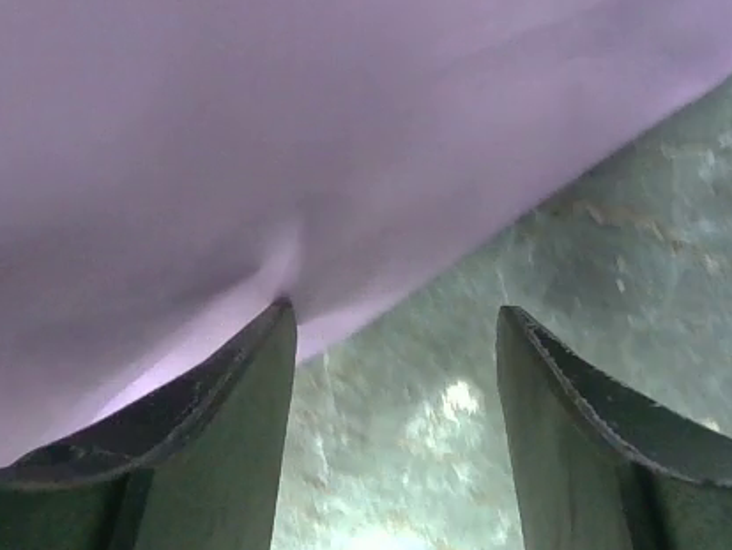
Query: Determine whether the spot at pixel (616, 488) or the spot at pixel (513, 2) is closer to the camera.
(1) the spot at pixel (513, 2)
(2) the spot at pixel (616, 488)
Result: (2)
